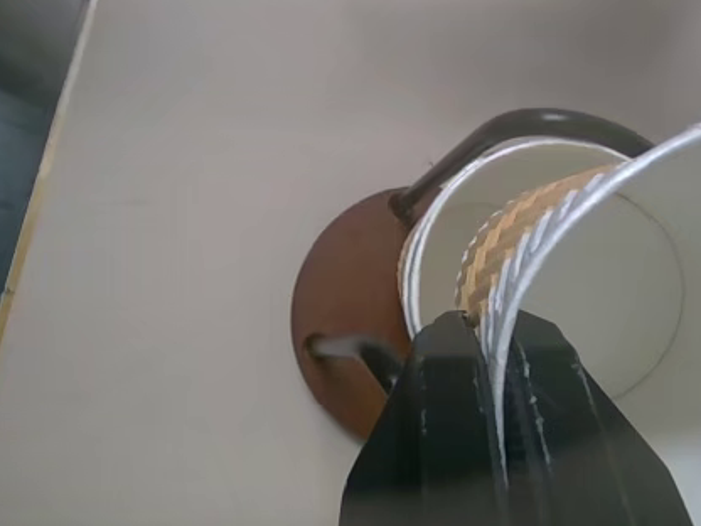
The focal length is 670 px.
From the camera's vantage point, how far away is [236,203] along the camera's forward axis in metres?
0.259

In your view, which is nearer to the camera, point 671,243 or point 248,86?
point 671,243

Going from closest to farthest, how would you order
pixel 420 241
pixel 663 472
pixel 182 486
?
pixel 663 472 → pixel 420 241 → pixel 182 486

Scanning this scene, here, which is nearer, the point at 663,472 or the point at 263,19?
the point at 663,472

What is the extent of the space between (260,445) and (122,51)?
160 mm

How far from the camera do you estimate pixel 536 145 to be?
17.5 centimetres

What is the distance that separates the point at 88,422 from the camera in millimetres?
242

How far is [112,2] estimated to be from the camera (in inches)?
10.56

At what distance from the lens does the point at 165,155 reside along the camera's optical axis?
0.260m

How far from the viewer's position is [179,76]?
26.6cm

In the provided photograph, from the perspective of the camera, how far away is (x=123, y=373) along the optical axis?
24.5 centimetres

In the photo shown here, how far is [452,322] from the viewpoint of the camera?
3.23 inches

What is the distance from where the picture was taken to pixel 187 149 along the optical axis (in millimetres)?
261

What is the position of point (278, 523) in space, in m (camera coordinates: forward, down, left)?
(0.245, 0.095, 0.026)

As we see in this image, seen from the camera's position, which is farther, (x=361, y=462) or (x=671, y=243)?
(x=671, y=243)

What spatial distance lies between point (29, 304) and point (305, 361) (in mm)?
99

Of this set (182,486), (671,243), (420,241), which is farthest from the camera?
(182,486)

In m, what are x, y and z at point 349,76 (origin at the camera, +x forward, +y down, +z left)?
(0.274, -0.076, 0.000)

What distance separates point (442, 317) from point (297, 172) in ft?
0.613

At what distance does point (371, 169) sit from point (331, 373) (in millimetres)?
82

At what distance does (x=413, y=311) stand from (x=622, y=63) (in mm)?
209

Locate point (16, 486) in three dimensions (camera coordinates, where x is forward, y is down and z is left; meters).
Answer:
(0.236, 0.076, 0.114)
